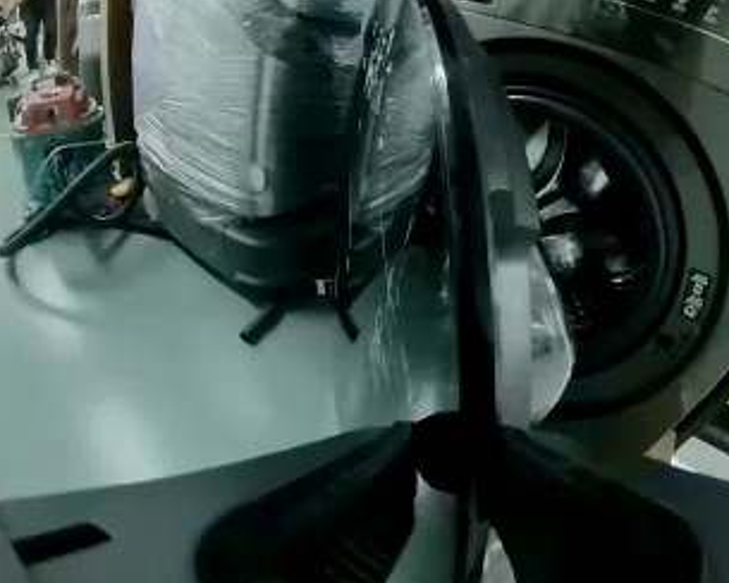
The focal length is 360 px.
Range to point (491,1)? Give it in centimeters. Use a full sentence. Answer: The distance from the camera to point (491,1) is 28.0cm.
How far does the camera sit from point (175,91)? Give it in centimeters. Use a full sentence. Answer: The distance from the camera to point (175,91) is 75.9cm.
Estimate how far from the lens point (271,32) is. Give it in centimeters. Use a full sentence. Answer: In this image, the depth of point (271,32) is roughly 60.7cm.
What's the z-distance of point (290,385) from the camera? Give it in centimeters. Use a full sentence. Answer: Seen from the camera, point (290,385) lies at a depth of 80.3cm.
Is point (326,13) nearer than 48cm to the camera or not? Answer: no
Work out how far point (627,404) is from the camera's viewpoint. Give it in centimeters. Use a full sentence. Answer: The z-distance from the camera to point (627,404) is 36.6cm.
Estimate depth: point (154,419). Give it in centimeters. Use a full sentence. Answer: Point (154,419) has a depth from the camera of 71.7cm.
